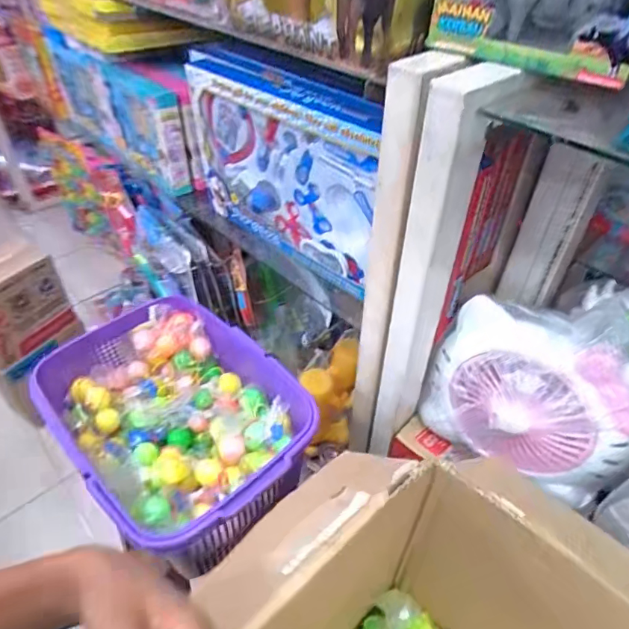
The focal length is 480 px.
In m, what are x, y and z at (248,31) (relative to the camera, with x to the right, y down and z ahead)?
(-0.086, -0.369, 0.620)

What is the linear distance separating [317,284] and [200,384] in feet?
0.858

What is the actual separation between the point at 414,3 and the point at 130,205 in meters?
1.019

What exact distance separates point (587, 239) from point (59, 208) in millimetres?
2290

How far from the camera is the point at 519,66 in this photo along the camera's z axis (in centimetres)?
45.3

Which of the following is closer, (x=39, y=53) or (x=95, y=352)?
(x=95, y=352)

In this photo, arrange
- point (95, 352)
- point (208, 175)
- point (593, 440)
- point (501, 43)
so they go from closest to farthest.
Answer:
point (501, 43) → point (593, 440) → point (95, 352) → point (208, 175)

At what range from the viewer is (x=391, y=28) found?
46.0 cm

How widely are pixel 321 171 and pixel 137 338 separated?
413 millimetres

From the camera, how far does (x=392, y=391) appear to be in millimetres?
704

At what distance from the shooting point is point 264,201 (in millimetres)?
832

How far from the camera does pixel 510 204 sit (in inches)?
28.74

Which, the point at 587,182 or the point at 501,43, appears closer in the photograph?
the point at 501,43

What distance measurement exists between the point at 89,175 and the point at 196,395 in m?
0.985

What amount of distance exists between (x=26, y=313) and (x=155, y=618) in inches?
57.04

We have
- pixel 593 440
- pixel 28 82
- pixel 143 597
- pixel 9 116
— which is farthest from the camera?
pixel 9 116

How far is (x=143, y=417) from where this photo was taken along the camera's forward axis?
755 millimetres

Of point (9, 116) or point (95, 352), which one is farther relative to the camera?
point (9, 116)

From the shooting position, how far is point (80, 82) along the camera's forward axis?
3.674ft

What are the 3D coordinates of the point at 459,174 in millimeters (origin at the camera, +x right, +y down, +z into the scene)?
(142, -137, 466)

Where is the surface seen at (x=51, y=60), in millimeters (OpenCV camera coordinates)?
(-649, -626, 1173)

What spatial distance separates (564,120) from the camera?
42.8 cm

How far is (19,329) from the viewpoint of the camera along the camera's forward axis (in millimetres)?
1485
